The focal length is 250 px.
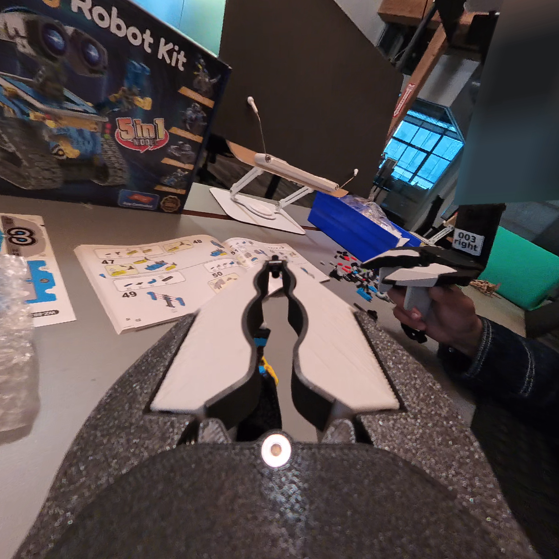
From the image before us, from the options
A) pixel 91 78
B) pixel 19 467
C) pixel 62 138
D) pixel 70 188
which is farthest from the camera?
pixel 70 188

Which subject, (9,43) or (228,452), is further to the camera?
(9,43)

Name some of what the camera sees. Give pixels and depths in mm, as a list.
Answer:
- small black pin [274,265]: 139 mm

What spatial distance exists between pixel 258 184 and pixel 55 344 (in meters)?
3.81

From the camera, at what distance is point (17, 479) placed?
0.12m

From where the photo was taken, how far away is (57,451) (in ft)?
0.45

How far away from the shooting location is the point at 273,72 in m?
0.43

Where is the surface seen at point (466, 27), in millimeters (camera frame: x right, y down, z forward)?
(2641, -3569, 3697)

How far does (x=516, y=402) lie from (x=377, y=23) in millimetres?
5938

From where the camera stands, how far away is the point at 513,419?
326mm

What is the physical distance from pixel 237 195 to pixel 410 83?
469.3 cm

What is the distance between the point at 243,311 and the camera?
0.10 meters

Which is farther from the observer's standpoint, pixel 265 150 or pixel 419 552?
pixel 265 150

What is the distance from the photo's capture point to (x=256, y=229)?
0.54m

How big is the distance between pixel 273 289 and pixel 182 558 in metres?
0.32

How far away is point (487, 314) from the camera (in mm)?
829

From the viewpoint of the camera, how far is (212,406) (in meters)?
0.06

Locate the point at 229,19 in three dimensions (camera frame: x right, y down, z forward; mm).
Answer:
(-74, -375, 376)
